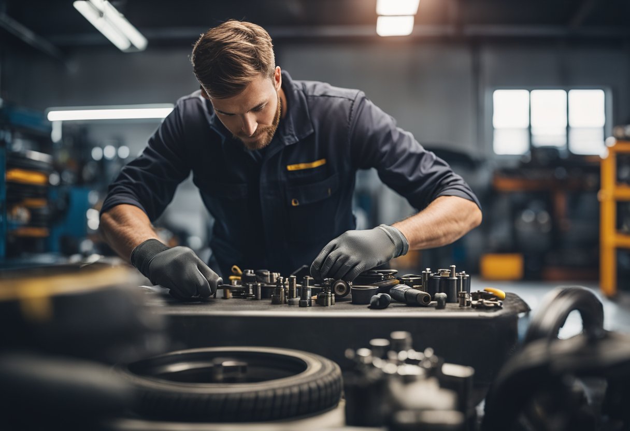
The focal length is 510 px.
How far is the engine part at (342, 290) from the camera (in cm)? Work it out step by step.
Edge pixels: (331, 289), (350, 289)
Actual span: about 3.5 cm
Apparent span = 350 - 331 = 19 px
Depth = focal length * actual span / apparent span = 510 * 3.5 / 19 = 93.9 cm
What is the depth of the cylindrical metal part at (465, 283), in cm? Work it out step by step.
Edge pixels: (465, 271), (465, 291)
Actual span: about 3.7 cm
Apparent span = 291 - 271 = 20 px
Depth = focal length * actual span / apparent span = 510 * 3.7 / 20 = 94.3 cm
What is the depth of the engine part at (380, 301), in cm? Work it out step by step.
Edge pixels: (370, 301), (391, 301)
Actual span: about 3.4 cm
Apparent span = 391 - 370 = 21 px
Depth = focal length * actual span / apparent span = 510 * 3.4 / 21 = 82.6 cm
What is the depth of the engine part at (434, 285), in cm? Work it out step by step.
Edge pixels: (432, 275), (432, 298)
Actual span: about 4.0 cm
Apparent span = 298 - 275 = 23 px
Depth = focal length * actual span / apparent span = 510 * 4.0 / 23 = 88.7 cm
